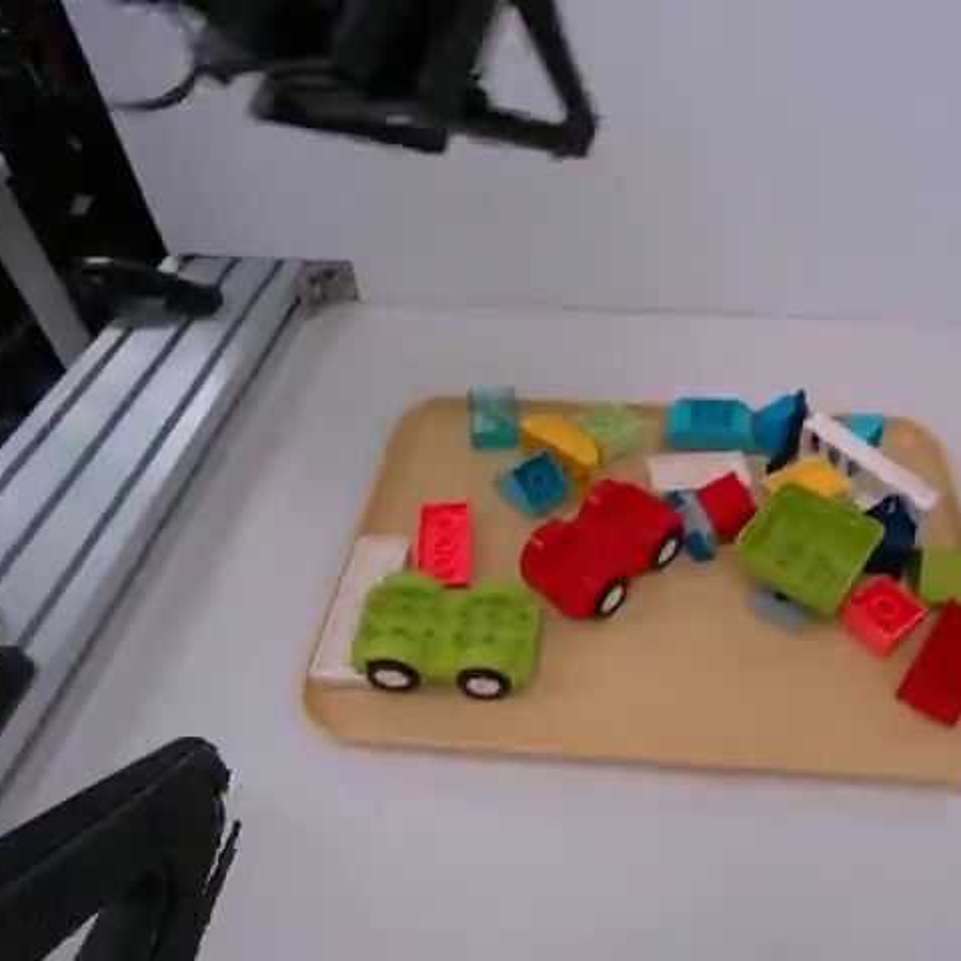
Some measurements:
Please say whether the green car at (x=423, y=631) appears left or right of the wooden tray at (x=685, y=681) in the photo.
left
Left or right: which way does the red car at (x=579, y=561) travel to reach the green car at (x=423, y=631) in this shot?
left
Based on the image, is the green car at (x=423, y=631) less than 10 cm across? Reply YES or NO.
YES
